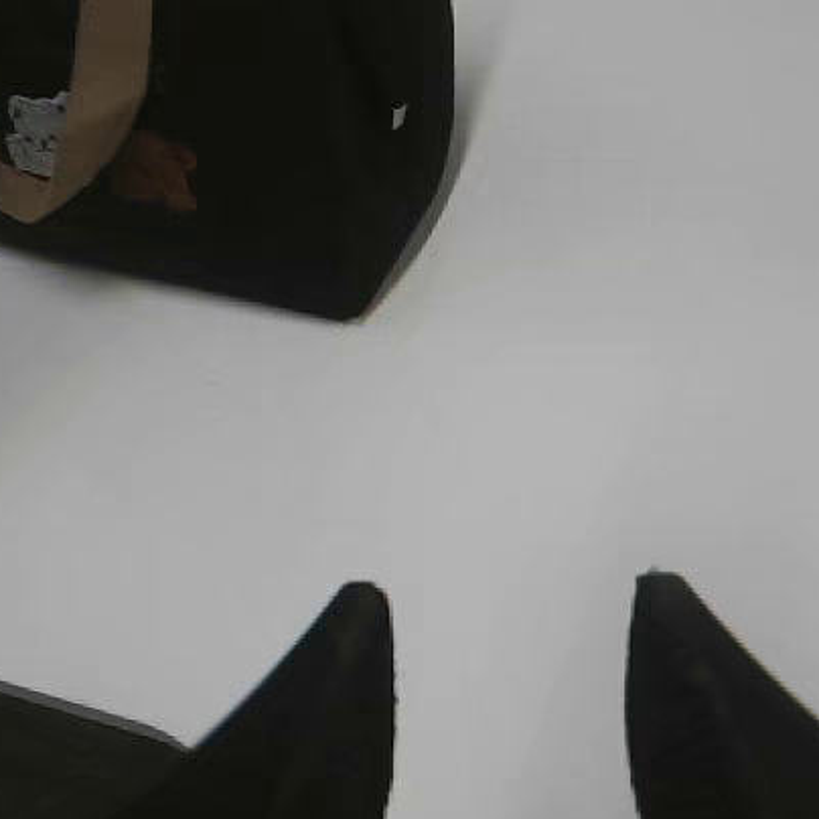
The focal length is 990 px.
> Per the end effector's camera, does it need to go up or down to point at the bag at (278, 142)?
Up
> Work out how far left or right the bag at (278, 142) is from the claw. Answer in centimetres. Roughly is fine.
Left 8 centimeters
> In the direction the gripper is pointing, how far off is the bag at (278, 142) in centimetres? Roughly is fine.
30 centimeters
